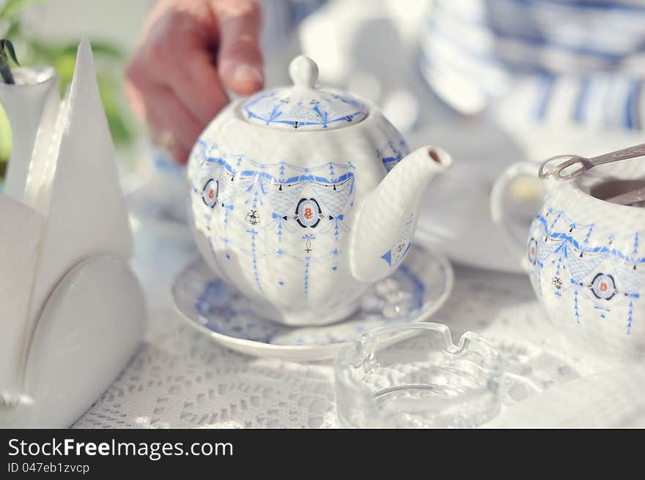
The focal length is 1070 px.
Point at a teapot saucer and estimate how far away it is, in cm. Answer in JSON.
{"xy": [314, 341], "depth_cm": 60.3}
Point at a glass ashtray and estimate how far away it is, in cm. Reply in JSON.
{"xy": [417, 378], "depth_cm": 55.4}
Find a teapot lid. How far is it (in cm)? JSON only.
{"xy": [303, 103], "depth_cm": 57.6}
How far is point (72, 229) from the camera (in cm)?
53.7
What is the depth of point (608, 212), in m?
0.52
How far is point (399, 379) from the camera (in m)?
0.55
